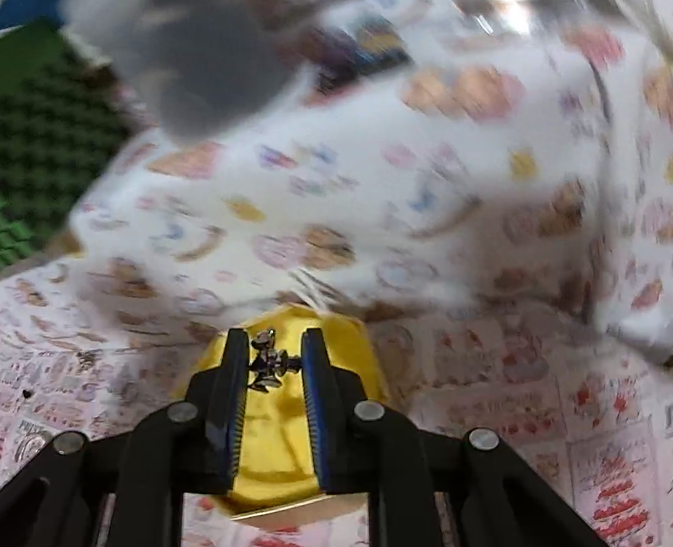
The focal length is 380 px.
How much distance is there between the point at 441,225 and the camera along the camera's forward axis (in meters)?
0.17

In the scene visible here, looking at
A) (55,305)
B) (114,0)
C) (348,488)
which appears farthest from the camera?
(55,305)

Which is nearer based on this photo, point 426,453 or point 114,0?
point 426,453

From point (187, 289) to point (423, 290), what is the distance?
5.74 inches

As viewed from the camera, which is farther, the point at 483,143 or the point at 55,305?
the point at 55,305

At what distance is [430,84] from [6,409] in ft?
1.72

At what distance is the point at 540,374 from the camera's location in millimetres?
181

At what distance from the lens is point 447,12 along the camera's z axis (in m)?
0.18

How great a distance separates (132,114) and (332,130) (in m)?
0.20

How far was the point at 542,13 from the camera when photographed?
0.13 metres

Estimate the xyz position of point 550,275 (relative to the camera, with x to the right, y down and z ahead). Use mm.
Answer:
(129, 3, 200)

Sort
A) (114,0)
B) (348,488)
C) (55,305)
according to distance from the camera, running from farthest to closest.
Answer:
(55,305) > (114,0) > (348,488)

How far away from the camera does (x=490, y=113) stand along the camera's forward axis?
0.429ft

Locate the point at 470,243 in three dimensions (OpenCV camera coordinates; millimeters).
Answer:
(67, -14, 179)

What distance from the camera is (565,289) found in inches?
8.27

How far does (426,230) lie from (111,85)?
10.12 inches

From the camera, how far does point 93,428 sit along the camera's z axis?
9.83 inches

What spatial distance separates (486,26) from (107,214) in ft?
0.74

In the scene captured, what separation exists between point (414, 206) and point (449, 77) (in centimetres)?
5.8

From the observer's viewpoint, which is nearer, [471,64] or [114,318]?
[471,64]

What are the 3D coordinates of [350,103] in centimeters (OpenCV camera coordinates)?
(0.7, -6.8, 14.2)

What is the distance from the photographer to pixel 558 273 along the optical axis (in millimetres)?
200

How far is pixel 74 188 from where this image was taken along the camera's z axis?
0.20 meters
